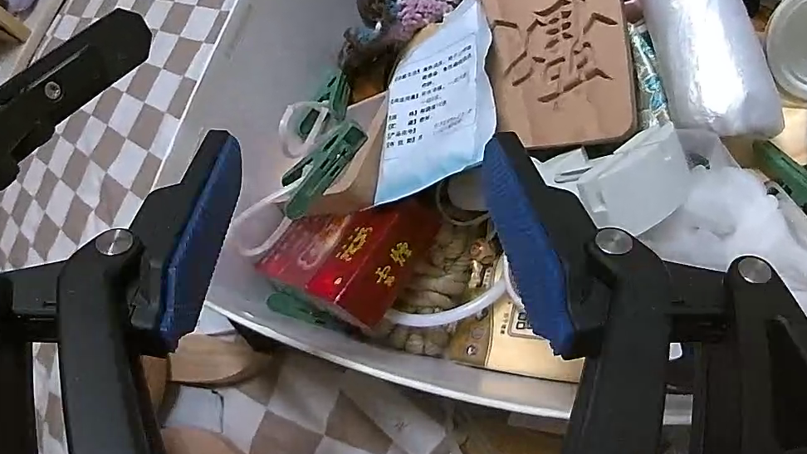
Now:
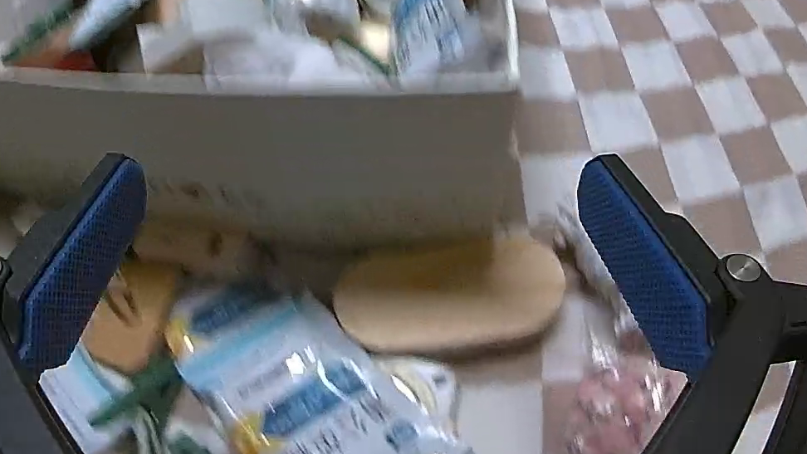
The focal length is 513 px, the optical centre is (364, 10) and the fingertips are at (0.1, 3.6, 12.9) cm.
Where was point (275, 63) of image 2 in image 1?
[707, 229]
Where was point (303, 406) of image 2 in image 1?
out of view
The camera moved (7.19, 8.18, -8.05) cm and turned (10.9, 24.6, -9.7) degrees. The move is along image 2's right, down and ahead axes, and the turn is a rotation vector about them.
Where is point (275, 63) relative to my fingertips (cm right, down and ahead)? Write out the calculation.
In image 1: (707, 229)
Lens distortion: too large to triangulate
Depth ≈ 21.2 cm
Right of the camera = (x - centre x) · depth / focal length = (275 - 364) · 21.2 / 513 = -3.7 cm
Down from the camera = (y - centre y) · depth / focal length = (63 - 10) · 21.2 / 513 = 2.2 cm
From the fingertips = (right, down, depth) - fingertips = (-3.7, 2.2, 21.2) - (0.1, 3.6, 12.9) = (-3.8, -1.4, 8.3) cm
Is that point where the fingertips would close? no
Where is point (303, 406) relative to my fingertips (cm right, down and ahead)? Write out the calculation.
In image 1: out of view, so can't triangulate
Depth ≈ 14.2 cm
Right of the camera ≈ -2.2 cm
Down from the camera ≈ 14.1 cm
From the fingertips = (right, down, depth) - fingertips = (-2.2, 14.1, 14.2) - (0.1, 3.6, 12.9) = (-2.3, 10.5, 1.3) cm
Is that point where the fingertips would close? no
